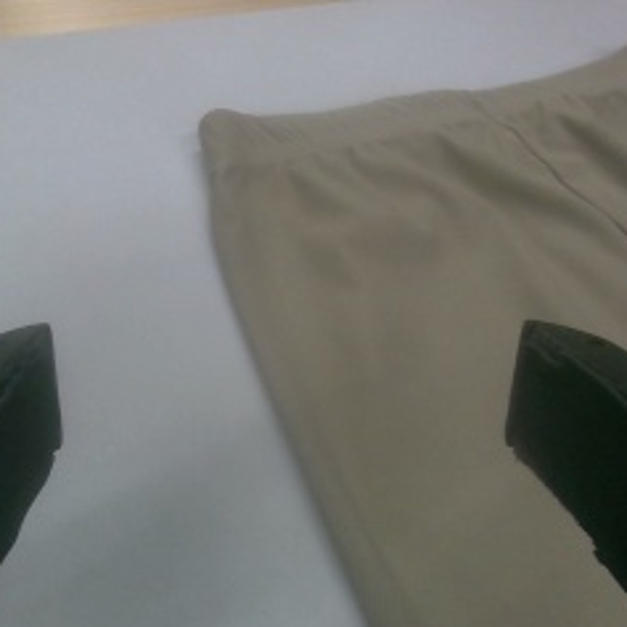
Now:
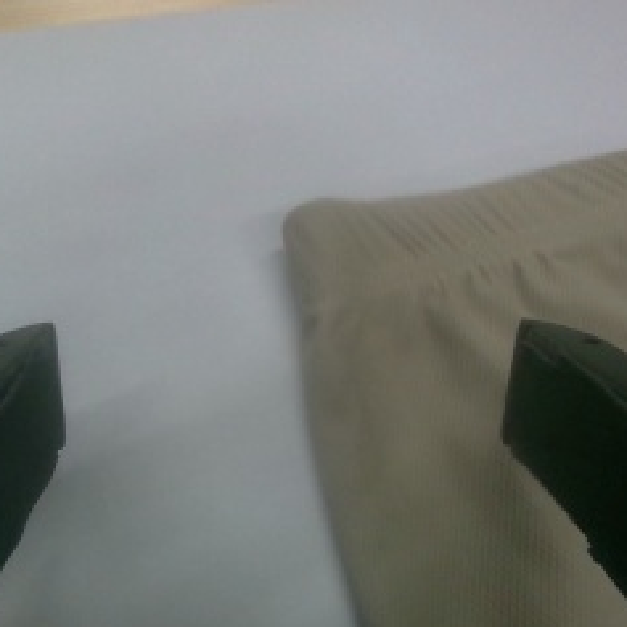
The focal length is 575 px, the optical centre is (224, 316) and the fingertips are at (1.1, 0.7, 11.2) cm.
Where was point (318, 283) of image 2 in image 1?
[217, 152]
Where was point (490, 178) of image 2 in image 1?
[337, 106]
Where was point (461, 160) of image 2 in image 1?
[319, 94]
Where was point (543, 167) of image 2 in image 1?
[373, 100]
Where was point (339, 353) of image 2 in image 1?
[233, 194]
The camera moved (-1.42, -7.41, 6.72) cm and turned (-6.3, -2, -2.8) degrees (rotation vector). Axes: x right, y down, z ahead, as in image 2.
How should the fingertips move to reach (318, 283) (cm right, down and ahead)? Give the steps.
Match in image 1: (217, 152)
Lens distortion: small
Without the rotation = (217, 152) rotated by (6.3, 2, 2.8) degrees = (247, 81)
Disparity in y = 81 - 283 = -202 px
Pixels from centre = 81 - 316 = -235 px
Depth = (focal length * move down - pixels from centre * move ahead) / disparity = (575 * (-7.41) - (-235) * 6.72) / (-202) = (-4260.75 - (-1579.2)) / (-202) = -2681.55 / (-202) = 13.3 cm
Right of the camera = (x - centre x) * depth / focal length = (318 - 224) * 13.3 / 575 = 2.2 cm
Down from the camera = (y - centre y) * depth / focal length = (283 - 316) * 13.3 / 575 = -0.8 cm
Offset = (right, down, depth) - fingertips = (2.2, -0.8, 13.3) - (1.1, 0.7, 11.2) = (1.1, -1.5, 2.1) cm
Between the fingers? no
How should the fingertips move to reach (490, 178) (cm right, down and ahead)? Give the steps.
Match in image 1: (337, 106)
Lens distortion: small
Without the rotation = (337, 106) rotated by (6.3, 2, 2.8) degrees = (376, 36)
Disparity in y = 36 - 178 = -142 px
Pixels from centre = 36 - 316 = -280 px
Depth = (focal length * move down - pixels from centre * move ahead) / disparity = (575 * (-7.41) - (-280) * 6.72) / (-142) = (-4260.75 - (-1881.6)) / (-142) = -2379.15 / (-142) = 16.8 cm
Right of the camera = (x - centre x) * depth / focal length = (490 - 224) * 16.8 / 575 = 7.8 cm
Down from the camera = (y - centre y) * depth / focal length = (178 - 316) * 16.8 / 575 = -4.0 cm
Offset = (right, down, depth) - fingertips = (7.8, -4.0, 16.8) - (1.1, 0.7, 11.2) = (6.7, -4.7, 5.6) cm
Between the fingers? no
